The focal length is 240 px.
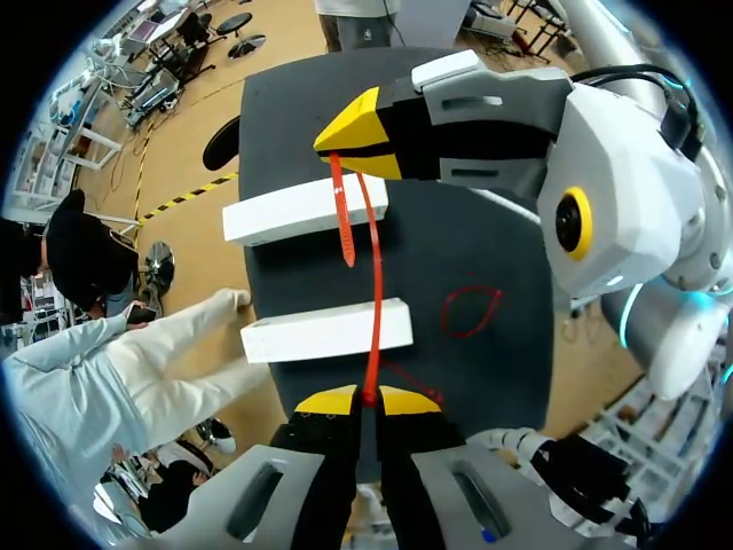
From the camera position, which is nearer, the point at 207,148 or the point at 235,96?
the point at 207,148

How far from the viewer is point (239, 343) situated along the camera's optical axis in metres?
1.272

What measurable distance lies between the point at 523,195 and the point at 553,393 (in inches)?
78.63

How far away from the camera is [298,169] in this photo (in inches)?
17.90

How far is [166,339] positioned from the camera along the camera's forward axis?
593mm

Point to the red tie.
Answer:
(376, 288)

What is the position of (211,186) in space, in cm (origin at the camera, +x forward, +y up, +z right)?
(120.1, 61.7, -101.7)

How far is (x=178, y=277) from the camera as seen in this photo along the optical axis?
1.224m

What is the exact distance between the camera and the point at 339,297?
1.542ft

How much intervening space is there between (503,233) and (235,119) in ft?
2.751

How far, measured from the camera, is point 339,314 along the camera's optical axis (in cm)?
37.7

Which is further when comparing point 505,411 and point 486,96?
point 505,411

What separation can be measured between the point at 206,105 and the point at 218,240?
1172mm

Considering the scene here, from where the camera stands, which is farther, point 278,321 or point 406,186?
point 406,186

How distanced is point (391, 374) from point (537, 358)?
1.234ft

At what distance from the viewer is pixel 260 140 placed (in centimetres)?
44.8

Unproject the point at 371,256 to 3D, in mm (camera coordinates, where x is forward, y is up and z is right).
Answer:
(468, 53, 0)

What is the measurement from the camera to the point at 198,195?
1.199 m
